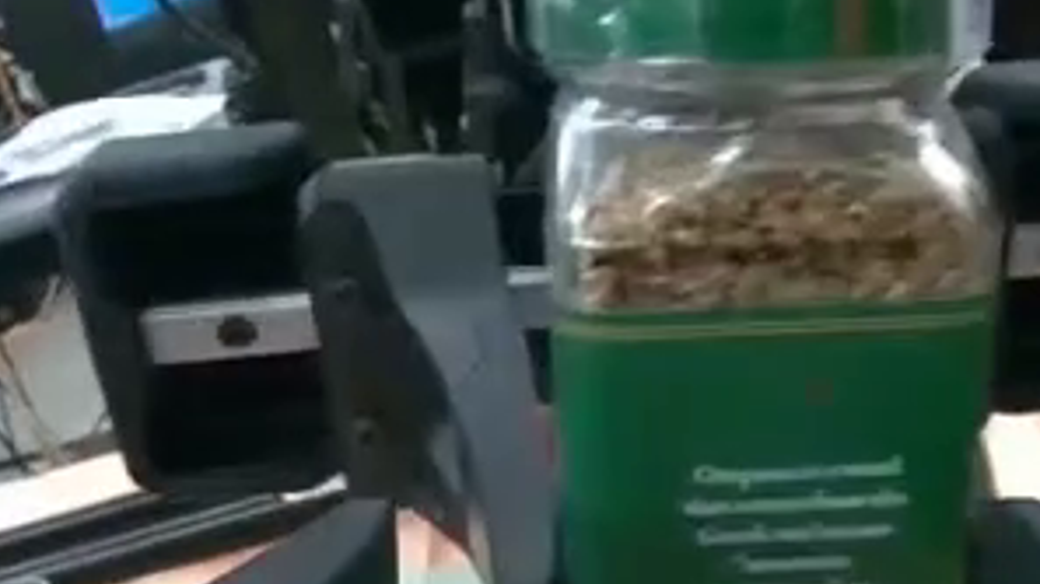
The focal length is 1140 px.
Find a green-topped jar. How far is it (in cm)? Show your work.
Pixel: (772, 208)
Edges: (559, 395), (990, 380)
Span in the image = sqrt((990 - 559)**2 + (395 - 380)**2) = 431 px
Real span ~ 4.2 cm
Depth = focal length * real span / span in the image = 1140 * 4.2 / 431 = 11.1 cm
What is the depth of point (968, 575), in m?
0.118
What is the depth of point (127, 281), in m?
0.181
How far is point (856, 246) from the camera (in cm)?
10.4
